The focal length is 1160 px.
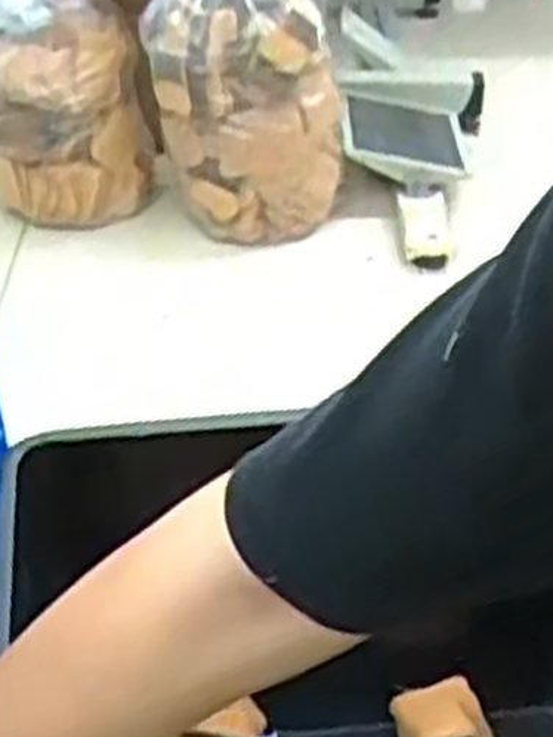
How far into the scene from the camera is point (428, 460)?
31.3cm

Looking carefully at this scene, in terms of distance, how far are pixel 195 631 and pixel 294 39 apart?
1.496 metres

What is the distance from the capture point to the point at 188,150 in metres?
1.763

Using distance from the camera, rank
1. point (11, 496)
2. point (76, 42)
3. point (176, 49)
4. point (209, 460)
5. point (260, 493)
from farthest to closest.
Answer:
point (76, 42) → point (176, 49) → point (209, 460) → point (11, 496) → point (260, 493)

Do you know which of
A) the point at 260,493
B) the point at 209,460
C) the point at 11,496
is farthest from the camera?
the point at 209,460

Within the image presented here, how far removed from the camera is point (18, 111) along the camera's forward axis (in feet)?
5.915

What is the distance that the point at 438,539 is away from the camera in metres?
0.321

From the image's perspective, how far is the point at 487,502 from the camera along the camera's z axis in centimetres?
31.2

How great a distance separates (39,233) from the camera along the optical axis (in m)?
1.822

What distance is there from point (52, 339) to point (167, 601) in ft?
4.397

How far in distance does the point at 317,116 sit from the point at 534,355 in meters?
1.578

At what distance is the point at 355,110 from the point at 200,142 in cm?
30.3

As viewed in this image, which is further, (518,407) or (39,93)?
(39,93)

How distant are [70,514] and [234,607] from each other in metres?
0.484

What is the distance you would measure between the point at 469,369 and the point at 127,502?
1.878 feet

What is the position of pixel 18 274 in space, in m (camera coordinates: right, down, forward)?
(-0.383, -0.138, 1.735)

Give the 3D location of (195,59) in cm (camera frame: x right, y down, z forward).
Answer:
(-11.6, -43.8, 171.1)

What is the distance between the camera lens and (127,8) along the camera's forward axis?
1.859 metres

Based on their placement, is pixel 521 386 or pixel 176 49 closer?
pixel 521 386

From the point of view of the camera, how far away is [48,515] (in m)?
0.827

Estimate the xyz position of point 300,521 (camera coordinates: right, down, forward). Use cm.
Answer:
(0.7, 4.5, 33.9)

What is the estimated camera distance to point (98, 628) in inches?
14.93
